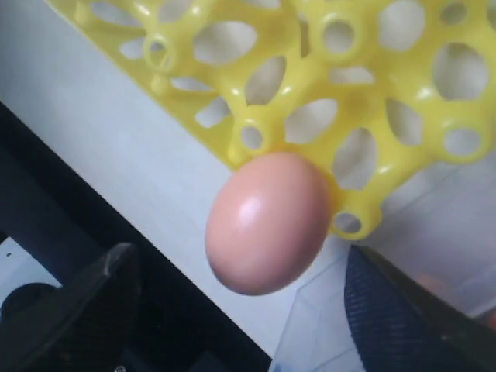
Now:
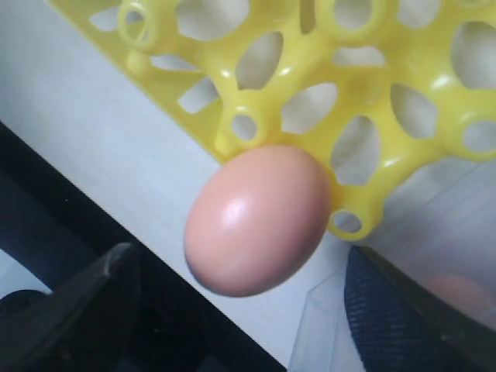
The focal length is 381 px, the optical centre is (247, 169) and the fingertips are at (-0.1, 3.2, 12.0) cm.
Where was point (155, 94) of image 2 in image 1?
[174, 112]
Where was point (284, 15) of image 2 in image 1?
[287, 42]
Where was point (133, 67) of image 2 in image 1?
[156, 88]
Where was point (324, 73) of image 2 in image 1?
[322, 90]
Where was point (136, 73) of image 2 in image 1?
[158, 93]
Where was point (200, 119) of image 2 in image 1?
[214, 133]
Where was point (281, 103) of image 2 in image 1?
[284, 116]
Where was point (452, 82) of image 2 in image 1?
[432, 94]
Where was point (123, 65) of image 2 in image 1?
[147, 87]
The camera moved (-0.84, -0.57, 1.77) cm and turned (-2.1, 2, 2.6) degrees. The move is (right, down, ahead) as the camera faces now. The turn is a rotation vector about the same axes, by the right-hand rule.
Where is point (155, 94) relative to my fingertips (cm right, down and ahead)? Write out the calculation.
In image 1: (174, 112)
Lens distortion: small
Corrected for the turn = (174, 112) rotated by (2.1, -2, -2.6) degrees = (157, 101)
Shift in y = 101 - 94 = 7 px, too small to triangulate
Estimated depth ~ 13.1 cm
Right of the camera = (x - centre x) * depth / focal length = (155 - 247) * 13.1 / 381 = -3.2 cm
Down from the camera = (y - centre y) * depth / focal length = (94 - 169) * 13.1 / 381 = -2.6 cm
Offset = (right, down, depth) - fingertips = (-3.2, -2.6, 13.1) - (-0.1, 3.2, 12.0) = (-3.1, -5.8, 1.1) cm
Between the fingers? no
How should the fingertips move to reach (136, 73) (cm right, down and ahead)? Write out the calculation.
In image 1: (158, 93)
Lens distortion: small
Corrected for the turn = (158, 93) rotated by (2.1, -2, -2.6) degrees = (139, 82)
Shift in y = 82 - 73 = 9 px, too small to triangulate
Estimated depth ~ 12.9 cm
Right of the camera = (x - centre x) * depth / focal length = (136 - 247) * 12.9 / 381 = -3.8 cm
Down from the camera = (y - centre y) * depth / focal length = (73 - 169) * 12.9 / 381 = -3.3 cm
Offset = (right, down, depth) - fingertips = (-3.8, -3.3, 12.9) - (-0.1, 3.2, 12.0) = (-3.7, -6.5, 0.9) cm
Between the fingers? no
